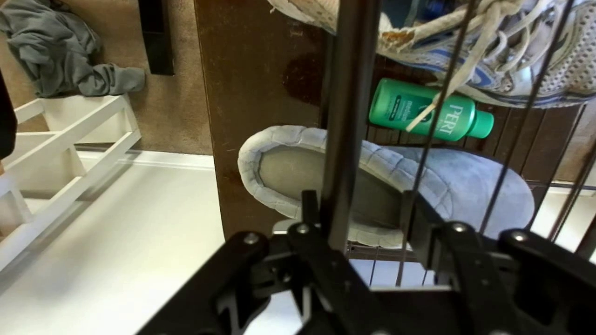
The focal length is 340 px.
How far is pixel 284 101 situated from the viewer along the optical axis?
45.4 centimetres

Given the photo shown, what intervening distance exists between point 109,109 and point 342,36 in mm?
1302

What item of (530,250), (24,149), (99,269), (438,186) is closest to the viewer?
(530,250)

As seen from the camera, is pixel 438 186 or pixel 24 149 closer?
pixel 438 186

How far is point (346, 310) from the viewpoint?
0.08m

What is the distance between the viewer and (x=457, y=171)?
0.27 meters

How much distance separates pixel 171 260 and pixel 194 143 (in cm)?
59.6

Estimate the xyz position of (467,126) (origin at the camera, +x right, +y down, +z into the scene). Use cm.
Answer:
(13.7, -3.5, 28.1)

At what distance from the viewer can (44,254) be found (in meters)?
0.93

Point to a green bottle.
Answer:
[433, 112]

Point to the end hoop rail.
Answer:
(342, 93)

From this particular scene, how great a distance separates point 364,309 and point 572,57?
0.24 metres

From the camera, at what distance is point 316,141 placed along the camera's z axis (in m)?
0.26

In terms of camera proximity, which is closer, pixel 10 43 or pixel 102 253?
pixel 102 253

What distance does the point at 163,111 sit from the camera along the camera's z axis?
1325 millimetres

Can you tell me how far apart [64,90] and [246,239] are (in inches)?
59.23

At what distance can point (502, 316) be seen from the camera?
0.07 meters

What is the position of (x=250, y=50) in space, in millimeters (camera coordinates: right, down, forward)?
(-62, -149, 425)

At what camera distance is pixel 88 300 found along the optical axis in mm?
799
